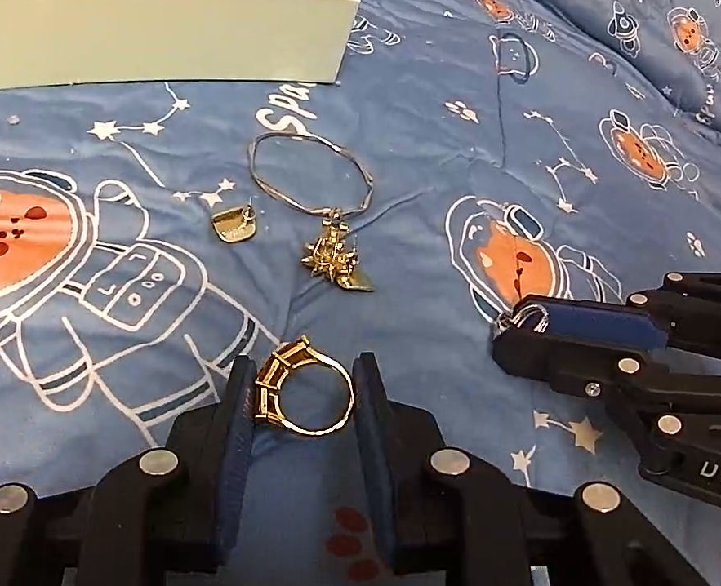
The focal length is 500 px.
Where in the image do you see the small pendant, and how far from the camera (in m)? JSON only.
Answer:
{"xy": [234, 226], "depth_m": 0.163}

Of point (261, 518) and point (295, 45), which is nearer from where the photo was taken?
point (261, 518)

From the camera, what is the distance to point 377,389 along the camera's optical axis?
0.351ft

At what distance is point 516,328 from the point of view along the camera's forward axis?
16.5cm

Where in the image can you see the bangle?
(309, 176)

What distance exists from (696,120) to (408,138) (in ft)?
1.723

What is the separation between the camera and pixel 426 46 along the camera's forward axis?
0.322m

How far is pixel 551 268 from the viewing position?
0.217 metres

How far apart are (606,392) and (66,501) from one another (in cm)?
14.2

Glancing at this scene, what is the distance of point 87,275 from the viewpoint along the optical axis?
0.423 ft

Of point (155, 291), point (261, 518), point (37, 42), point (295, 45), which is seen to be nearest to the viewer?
point (261, 518)

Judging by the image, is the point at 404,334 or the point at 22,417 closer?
the point at 22,417

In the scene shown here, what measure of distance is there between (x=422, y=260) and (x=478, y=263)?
28 millimetres

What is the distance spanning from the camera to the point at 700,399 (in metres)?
0.116

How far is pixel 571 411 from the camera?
16.4cm

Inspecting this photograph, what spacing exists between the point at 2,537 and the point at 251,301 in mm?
100

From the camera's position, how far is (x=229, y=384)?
108mm

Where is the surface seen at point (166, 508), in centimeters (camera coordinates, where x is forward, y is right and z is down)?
(7.3, -3.1, 3.6)

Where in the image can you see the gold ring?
(304, 398)

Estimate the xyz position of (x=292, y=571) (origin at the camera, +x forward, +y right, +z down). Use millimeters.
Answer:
(99, -13, 63)

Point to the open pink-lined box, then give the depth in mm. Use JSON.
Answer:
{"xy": [144, 41], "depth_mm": 183}
